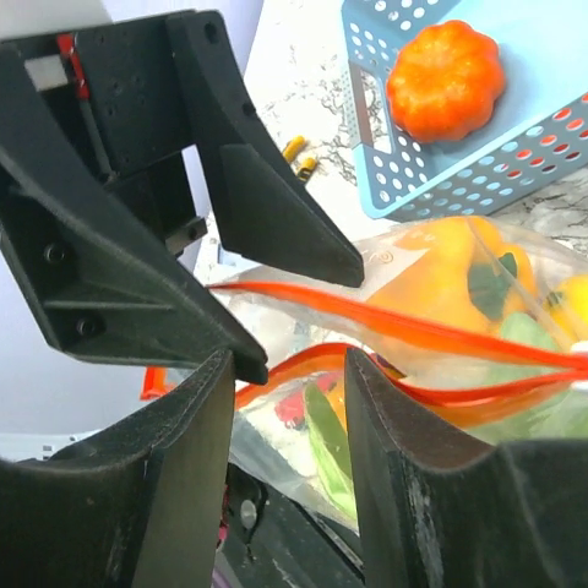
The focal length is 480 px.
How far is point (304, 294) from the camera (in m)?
0.171
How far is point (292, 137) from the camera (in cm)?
57.6
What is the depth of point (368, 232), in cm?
44.9
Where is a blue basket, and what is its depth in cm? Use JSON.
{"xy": [583, 94], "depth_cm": 22.8}
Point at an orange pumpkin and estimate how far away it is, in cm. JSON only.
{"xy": [447, 79], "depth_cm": 32.7}
